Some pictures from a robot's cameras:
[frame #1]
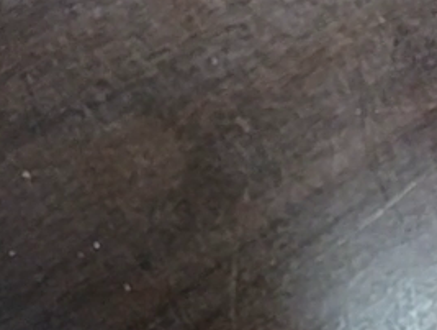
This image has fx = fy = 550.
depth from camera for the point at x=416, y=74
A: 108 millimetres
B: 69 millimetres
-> A
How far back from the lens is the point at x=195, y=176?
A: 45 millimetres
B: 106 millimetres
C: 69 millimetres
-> B
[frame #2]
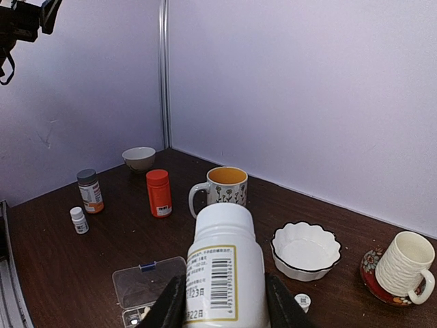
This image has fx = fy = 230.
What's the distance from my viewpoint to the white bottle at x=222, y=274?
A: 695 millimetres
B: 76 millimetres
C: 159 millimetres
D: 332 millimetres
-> B
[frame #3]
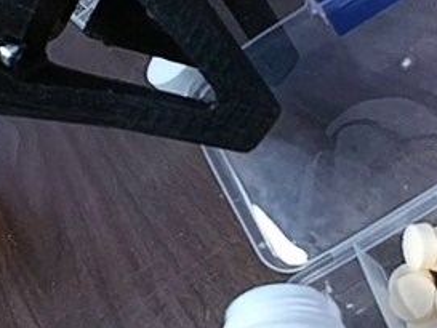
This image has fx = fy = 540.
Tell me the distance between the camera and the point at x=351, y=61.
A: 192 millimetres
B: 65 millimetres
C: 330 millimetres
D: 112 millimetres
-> A
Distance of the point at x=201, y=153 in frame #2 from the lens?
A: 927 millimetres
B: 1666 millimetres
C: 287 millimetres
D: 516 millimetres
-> A
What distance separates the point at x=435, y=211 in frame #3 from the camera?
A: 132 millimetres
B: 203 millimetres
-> A
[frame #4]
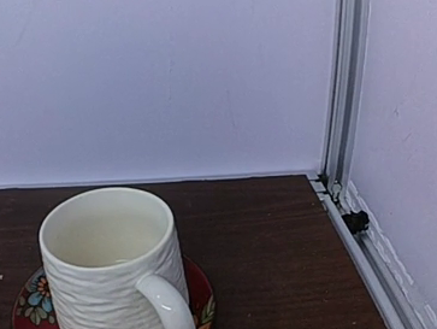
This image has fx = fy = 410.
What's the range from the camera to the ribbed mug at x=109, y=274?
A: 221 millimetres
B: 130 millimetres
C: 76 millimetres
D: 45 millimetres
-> A
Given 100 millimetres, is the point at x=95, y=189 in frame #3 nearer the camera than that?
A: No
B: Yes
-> A
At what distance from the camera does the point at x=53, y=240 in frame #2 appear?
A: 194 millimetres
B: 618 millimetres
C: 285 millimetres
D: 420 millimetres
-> D
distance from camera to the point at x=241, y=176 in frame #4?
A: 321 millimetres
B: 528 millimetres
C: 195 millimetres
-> B
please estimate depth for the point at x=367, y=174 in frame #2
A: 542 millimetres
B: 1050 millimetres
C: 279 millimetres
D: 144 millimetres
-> A
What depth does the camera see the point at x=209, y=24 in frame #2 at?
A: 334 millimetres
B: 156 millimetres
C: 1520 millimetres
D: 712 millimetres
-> D
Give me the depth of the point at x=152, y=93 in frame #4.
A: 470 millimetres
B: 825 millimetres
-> A
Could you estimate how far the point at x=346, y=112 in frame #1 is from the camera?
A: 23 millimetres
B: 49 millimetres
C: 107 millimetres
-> C
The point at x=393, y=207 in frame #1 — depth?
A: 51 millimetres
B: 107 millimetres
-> B
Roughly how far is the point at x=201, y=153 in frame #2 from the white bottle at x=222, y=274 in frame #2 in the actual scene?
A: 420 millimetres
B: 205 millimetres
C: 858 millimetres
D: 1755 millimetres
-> C
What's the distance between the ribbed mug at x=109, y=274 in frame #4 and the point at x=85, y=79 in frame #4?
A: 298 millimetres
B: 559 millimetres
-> A
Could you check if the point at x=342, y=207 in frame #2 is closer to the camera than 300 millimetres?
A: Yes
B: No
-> B
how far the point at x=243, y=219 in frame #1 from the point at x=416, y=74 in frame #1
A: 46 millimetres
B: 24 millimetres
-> A
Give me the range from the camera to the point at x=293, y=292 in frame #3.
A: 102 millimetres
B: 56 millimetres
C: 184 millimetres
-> A
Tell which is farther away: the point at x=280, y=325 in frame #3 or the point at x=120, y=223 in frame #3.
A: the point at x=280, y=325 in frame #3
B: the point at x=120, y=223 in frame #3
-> B
